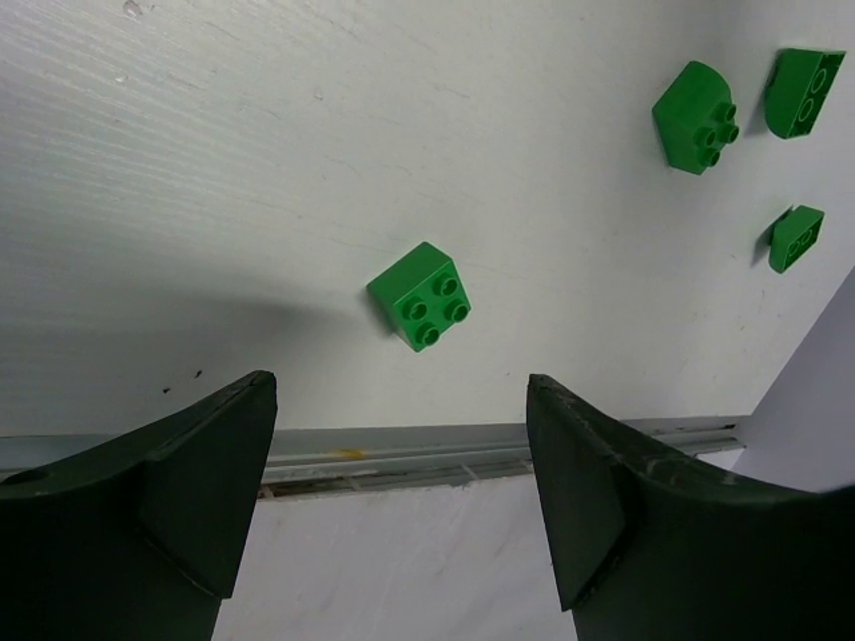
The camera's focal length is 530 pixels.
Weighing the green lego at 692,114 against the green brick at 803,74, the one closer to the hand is the green lego.
